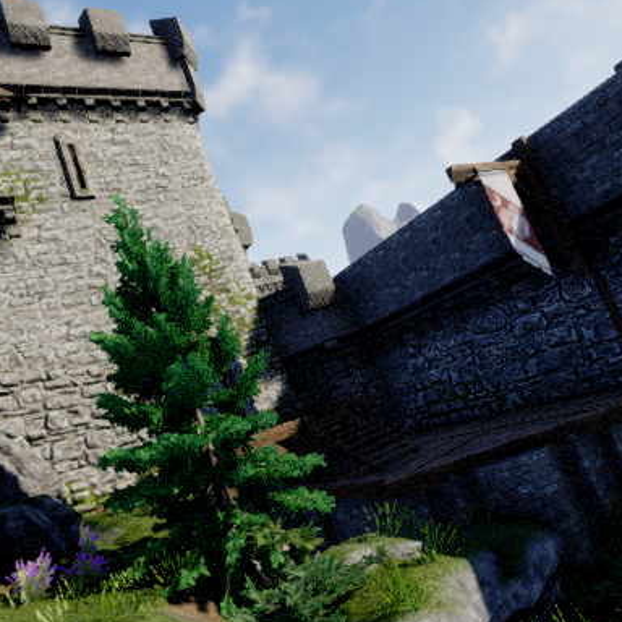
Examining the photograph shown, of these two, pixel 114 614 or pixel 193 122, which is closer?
pixel 114 614

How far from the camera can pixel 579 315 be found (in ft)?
47.4

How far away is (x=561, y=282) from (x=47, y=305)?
15.6m

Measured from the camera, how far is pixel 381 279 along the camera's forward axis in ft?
64.2

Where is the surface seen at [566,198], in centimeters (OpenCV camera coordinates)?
(660, -292, 1366)

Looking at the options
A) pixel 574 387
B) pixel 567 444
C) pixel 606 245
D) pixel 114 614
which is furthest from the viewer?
pixel 574 387

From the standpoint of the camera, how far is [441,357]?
18.7 metres

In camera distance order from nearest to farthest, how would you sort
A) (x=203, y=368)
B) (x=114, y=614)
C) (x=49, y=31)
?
(x=114, y=614) → (x=203, y=368) → (x=49, y=31)

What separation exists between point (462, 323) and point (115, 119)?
49.6 ft

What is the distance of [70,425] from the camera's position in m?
15.4

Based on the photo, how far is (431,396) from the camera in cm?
1940

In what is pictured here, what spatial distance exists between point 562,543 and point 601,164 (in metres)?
8.79

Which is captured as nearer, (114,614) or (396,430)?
(114,614)

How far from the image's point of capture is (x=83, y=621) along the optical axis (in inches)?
230

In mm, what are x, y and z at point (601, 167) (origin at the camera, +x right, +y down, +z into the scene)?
(7052, -3484, 12845)

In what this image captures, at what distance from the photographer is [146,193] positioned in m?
19.7

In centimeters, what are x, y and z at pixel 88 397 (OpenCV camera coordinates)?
(-700, 272, 1602)

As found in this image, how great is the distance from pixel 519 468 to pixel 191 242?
14000 mm

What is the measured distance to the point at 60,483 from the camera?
11.8 metres

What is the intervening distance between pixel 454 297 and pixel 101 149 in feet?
45.9

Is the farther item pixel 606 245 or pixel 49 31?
pixel 49 31

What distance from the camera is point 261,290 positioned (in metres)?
59.2

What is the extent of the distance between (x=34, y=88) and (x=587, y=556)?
2188 cm
